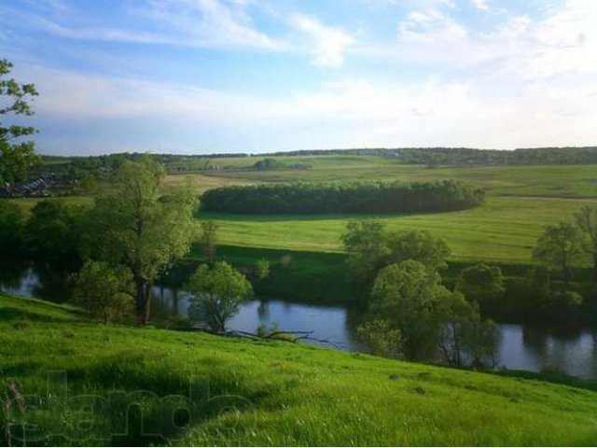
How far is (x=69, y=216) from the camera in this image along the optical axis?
7369 cm

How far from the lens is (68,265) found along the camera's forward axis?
2847 inches

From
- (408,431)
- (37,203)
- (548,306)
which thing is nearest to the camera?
(408,431)

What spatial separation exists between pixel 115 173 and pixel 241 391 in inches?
1102

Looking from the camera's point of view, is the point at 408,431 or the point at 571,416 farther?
the point at 571,416

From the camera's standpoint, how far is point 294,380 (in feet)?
32.2

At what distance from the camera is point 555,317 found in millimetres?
48500

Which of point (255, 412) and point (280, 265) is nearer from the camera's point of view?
point (255, 412)

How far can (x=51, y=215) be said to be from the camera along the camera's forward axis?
7538cm

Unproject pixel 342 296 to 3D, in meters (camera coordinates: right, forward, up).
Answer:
(4.90, 60.69, -8.00)

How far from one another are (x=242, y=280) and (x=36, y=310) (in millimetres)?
19217

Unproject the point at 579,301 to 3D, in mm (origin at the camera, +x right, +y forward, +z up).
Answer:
(24642, 48062, -6825)

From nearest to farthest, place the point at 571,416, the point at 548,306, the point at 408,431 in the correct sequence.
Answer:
the point at 408,431, the point at 571,416, the point at 548,306

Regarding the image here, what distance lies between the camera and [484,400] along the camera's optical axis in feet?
41.2

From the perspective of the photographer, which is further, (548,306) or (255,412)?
(548,306)

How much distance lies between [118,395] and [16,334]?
7153 mm

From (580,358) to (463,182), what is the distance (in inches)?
1690

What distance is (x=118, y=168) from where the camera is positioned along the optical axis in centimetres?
3566

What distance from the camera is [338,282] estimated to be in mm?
63188

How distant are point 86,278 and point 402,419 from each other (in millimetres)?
28679

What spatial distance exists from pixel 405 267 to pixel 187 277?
3569cm

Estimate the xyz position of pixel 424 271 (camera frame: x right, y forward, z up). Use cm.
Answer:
(982, 4262, -366)

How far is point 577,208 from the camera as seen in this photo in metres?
56.5
